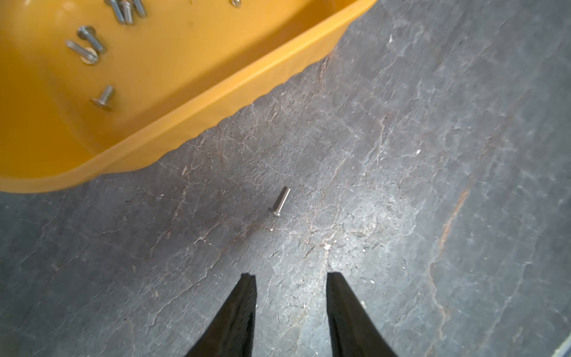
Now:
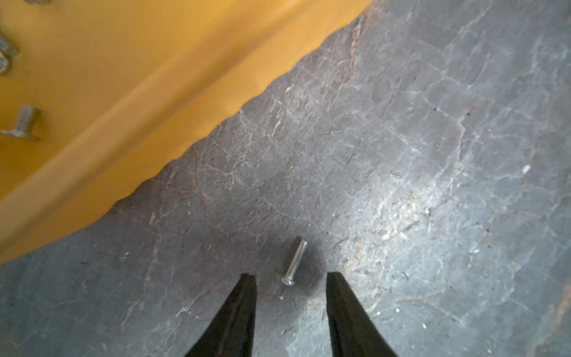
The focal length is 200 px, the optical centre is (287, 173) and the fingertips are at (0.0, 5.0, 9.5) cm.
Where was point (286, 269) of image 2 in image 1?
[275, 209]
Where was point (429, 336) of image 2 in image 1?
[367, 257]
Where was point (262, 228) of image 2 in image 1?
[261, 180]
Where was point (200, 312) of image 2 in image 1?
[213, 240]
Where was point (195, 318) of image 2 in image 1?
[208, 245]
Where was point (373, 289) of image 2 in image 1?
[332, 224]
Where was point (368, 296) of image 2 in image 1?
[328, 229]
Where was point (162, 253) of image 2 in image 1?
[189, 195]
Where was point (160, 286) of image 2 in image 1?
[184, 220]
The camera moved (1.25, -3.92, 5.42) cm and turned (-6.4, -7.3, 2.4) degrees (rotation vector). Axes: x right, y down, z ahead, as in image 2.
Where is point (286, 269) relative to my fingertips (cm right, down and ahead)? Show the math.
In image 1: (275, 209)
Lens distortion: small
Without the rotation = (275, 209) rotated by (6.4, 7.3, -2.4) degrees = (302, 186)
Disparity in y = 186 − 269 = -83 px
Pixels from centre = 186 − 173 = 13 px
Depth = (focal length × move down − pixels from centre × move ahead) ÷ disparity = (200 × (-3.92) − 13 × 5.42) ÷ (-83) = (-784 − 70.46) ÷ (-83) = -854.46 ÷ (-83) = 10.3 cm
Right of the camera ≈ -0.1 cm
Down from the camera ≈ 4.7 cm
Offset = (right, down, depth) − fingertips = (-0.1, 4.7, 10.3) − (0.0, 5.0, 9.5) = (-0.1, -0.3, 0.8) cm
If I closed now, would that point be between the fingertips? maybe
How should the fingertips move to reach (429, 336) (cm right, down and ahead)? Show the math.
In image 1: (367, 257)
Lens distortion: small
Without the rotation = (367, 257) rotated by (6.4, 7.3, -2.4) degrees = (398, 232)
Disparity in y = 232 − 336 = -104 px
Pixels from centre = 232 − 173 = 59 px
Depth = (focal length × move down − pixels from centre × move ahead) ÷ disparity = (200 × (-3.92) − 59 × 5.42) ÷ (-104) = (-784 − 319.78) ÷ (-104) = -1103.78 ÷ (-104) = 10.6 cm
Right of the camera ≈ 7.6 cm
Down from the camera ≈ 8.1 cm
Offset = (right, down, depth) − fingertips = (7.6, 8.1, 10.6) − (0.0, 5.0, 9.5) = (7.6, 3.1, 1.1) cm
If I closed now, would that point be between the fingertips? no
